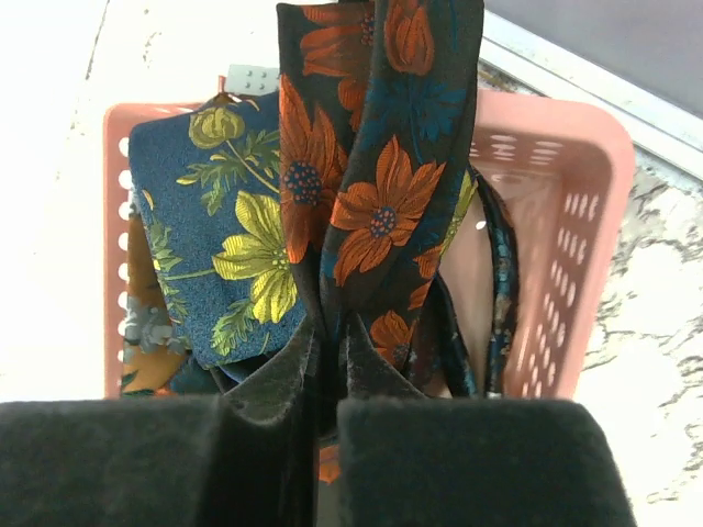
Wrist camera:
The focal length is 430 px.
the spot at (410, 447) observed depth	3.1 centimeters
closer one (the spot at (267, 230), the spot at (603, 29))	the spot at (267, 230)
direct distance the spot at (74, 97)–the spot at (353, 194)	29.2 centimeters
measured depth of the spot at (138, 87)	28.1 centimeters
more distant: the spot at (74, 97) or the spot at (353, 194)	the spot at (74, 97)
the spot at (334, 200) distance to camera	12.1 centimeters
